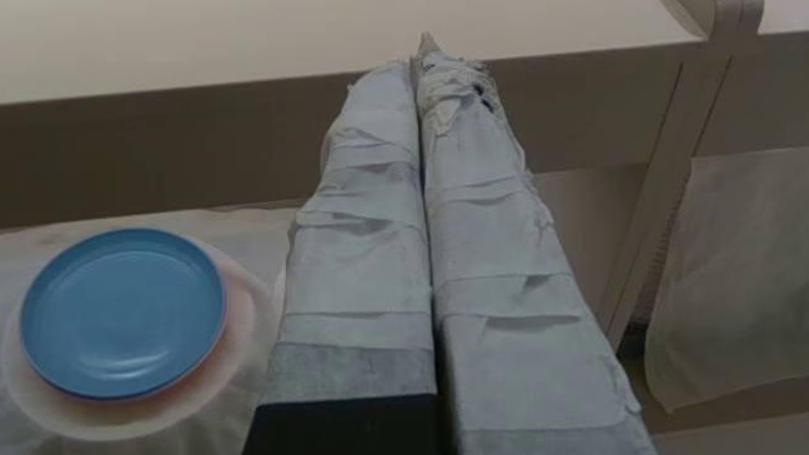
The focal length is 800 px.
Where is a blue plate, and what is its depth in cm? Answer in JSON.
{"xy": [121, 316], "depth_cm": 77.4}
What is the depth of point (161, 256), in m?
0.82
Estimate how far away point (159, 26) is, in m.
0.44
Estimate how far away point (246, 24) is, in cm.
44.2
